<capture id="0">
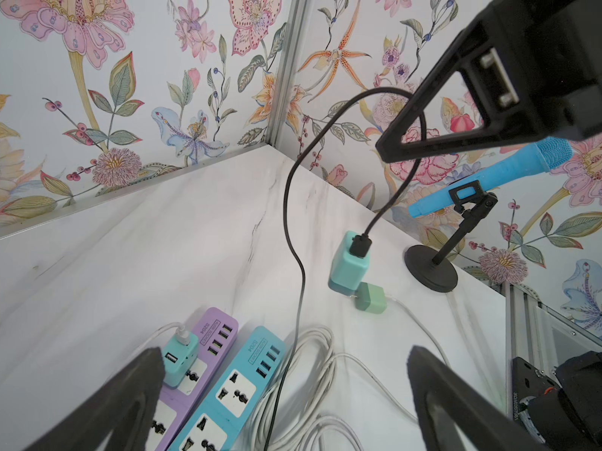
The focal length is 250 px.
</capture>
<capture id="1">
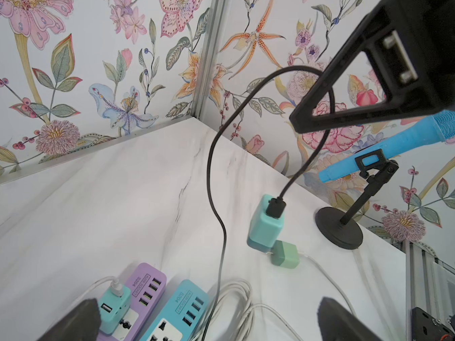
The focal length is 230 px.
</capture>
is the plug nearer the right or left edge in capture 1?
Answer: left
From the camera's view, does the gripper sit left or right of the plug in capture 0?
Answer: right
